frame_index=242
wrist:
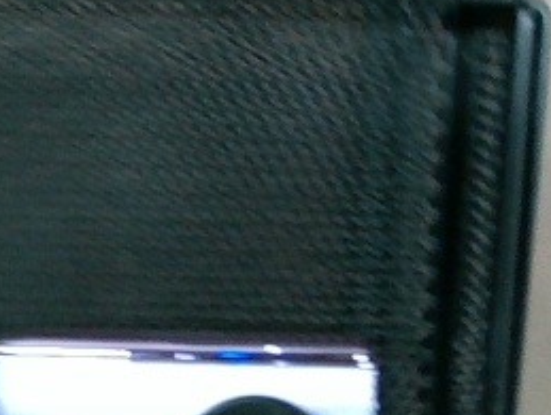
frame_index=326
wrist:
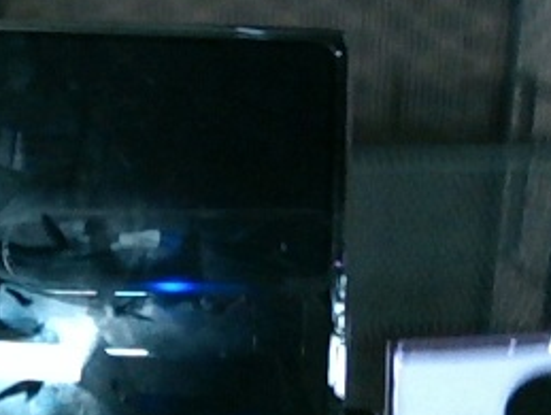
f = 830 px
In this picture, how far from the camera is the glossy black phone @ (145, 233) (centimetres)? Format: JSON {"result_cm": 14.7}
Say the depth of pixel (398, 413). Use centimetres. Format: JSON {"result_cm": 28.0}
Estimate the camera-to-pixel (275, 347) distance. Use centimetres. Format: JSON {"result_cm": 14.9}
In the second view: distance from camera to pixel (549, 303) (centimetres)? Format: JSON {"result_cm": 36.6}
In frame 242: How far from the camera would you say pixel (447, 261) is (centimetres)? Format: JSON {"result_cm": 16.6}
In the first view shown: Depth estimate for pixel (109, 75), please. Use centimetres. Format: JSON {"result_cm": 27.8}
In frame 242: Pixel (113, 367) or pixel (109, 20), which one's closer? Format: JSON {"result": "pixel (113, 367)"}
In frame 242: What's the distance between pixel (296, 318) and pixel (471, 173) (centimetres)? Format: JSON {"result_cm": 15.4}
